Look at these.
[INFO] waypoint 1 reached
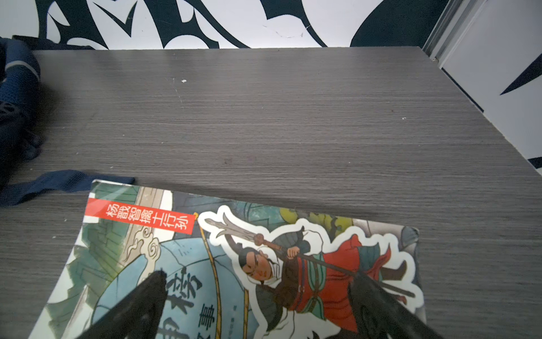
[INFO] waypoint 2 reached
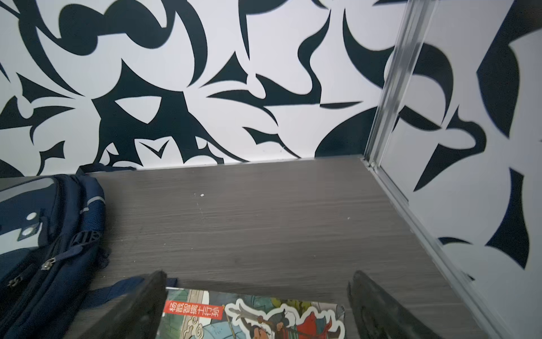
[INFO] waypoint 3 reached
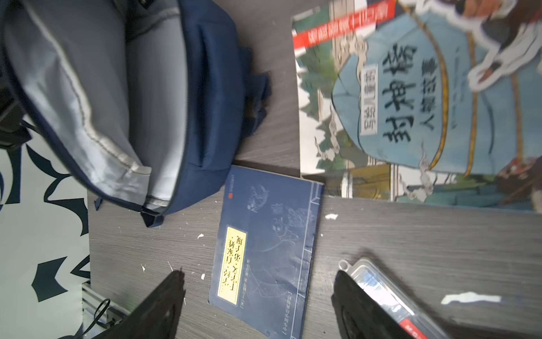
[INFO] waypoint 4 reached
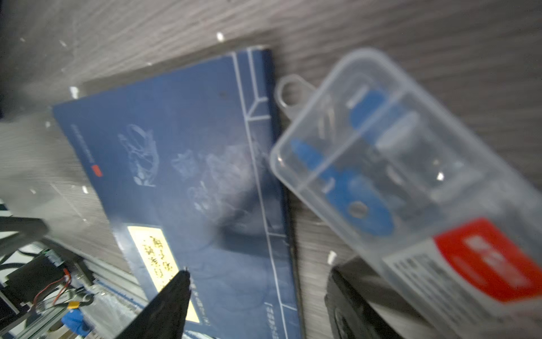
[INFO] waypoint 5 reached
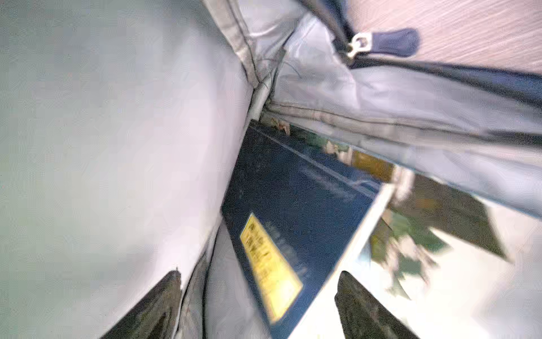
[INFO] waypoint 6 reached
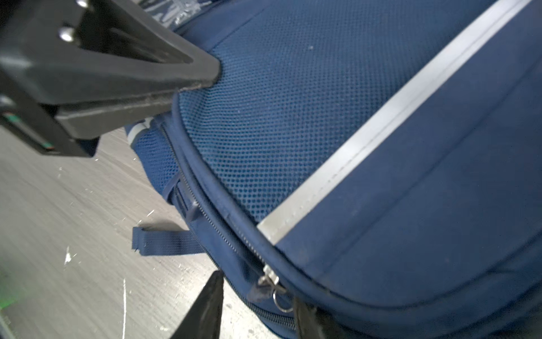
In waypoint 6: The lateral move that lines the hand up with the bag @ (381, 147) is 51 mm to the right.
